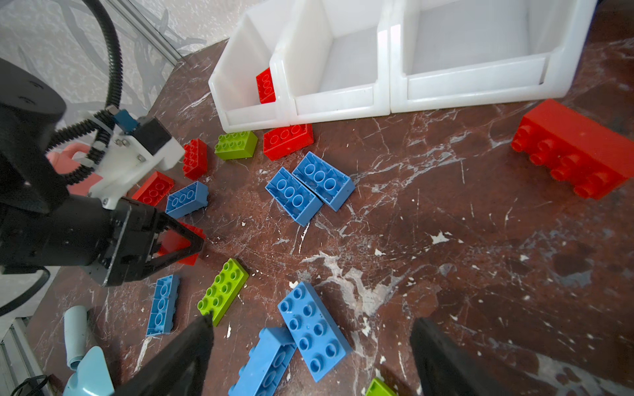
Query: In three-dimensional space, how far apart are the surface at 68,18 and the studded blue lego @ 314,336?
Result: Estimated: 82.2 centimetres.
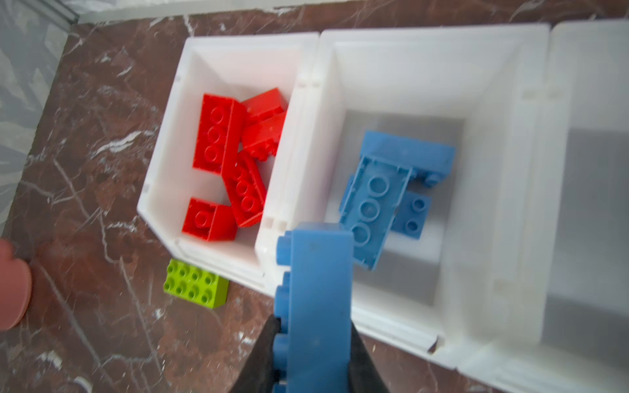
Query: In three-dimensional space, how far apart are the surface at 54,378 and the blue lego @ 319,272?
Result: Estimated: 44.5 centimetres.
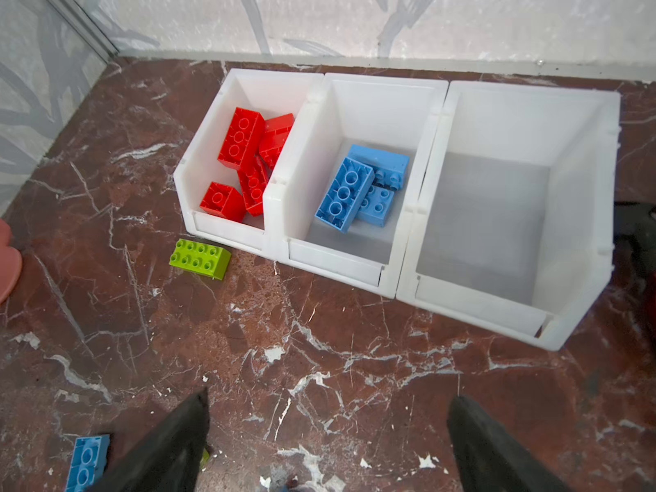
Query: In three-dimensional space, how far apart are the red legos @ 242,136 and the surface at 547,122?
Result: Estimated: 30.1 centimetres.
